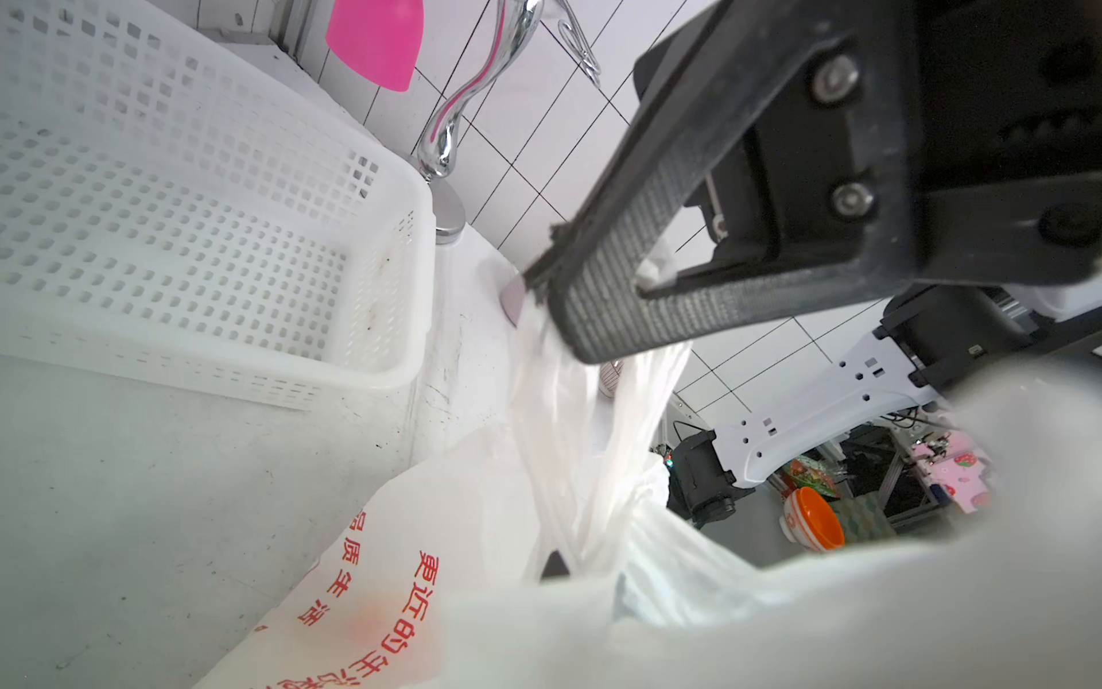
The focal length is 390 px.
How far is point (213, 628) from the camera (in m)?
0.213
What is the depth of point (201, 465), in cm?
24.5
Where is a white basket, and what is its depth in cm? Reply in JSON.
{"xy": [220, 237], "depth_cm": 32.8}
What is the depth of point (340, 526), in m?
0.278
